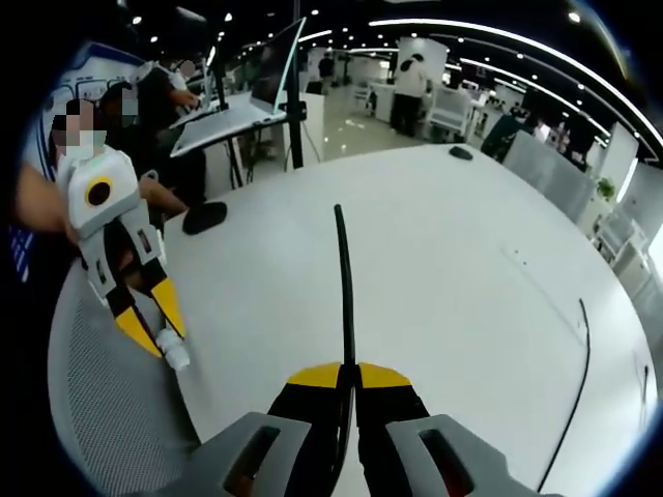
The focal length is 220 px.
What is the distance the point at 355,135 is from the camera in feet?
9.396

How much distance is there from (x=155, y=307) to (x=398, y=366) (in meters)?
0.358

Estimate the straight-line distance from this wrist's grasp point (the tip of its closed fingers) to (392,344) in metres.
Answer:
0.136

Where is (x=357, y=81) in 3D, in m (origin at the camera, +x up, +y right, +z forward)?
(4.061, 0.372, 3.835)

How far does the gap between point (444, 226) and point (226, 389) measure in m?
0.442

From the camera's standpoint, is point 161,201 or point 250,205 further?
point 161,201

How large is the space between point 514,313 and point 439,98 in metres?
2.771

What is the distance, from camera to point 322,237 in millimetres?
354

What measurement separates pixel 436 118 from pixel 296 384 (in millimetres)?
2966

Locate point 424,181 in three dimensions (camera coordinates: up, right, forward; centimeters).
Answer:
(19.3, 20.9, 50.7)

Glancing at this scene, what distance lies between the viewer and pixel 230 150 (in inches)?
47.84

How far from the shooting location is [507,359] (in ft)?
0.712

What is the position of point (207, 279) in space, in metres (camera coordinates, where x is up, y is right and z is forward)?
(-0.032, -0.203, 0.288)

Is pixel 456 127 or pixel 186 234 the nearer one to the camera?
pixel 186 234

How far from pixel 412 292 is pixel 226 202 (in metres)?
0.405

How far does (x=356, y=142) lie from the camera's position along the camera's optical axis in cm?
267.6

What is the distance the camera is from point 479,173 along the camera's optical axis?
60.6cm

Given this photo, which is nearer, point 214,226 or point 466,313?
point 466,313

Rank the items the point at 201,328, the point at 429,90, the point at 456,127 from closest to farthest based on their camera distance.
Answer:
the point at 201,328, the point at 456,127, the point at 429,90

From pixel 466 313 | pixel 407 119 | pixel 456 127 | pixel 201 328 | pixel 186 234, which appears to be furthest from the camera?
pixel 407 119

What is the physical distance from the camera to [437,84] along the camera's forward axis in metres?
1.827

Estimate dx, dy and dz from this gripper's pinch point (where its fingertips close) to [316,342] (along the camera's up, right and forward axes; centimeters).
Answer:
(-3.7, -3.3, 11.5)

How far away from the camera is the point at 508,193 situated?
0.542 metres

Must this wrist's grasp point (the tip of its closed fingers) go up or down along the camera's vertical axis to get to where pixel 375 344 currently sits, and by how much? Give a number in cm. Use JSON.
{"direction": "down", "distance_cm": 4.0}

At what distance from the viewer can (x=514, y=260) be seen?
344 mm

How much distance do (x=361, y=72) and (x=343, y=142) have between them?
2.930 metres

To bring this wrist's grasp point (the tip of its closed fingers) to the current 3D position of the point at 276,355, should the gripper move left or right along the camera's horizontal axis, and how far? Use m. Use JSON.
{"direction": "left", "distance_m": 0.079}
